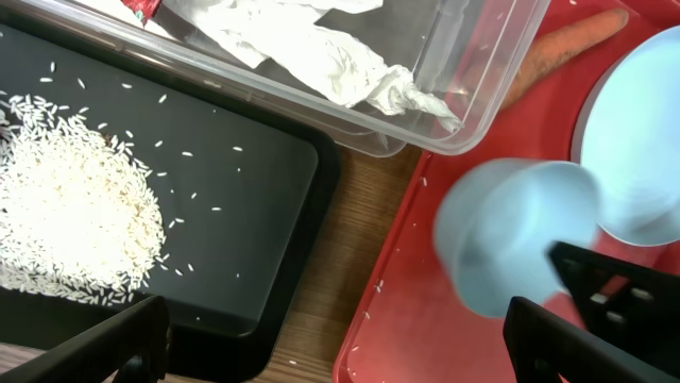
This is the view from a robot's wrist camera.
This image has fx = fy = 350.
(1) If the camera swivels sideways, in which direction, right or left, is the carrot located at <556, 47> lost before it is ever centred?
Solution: Left.
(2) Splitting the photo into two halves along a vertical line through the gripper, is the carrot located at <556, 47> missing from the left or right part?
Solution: Left.
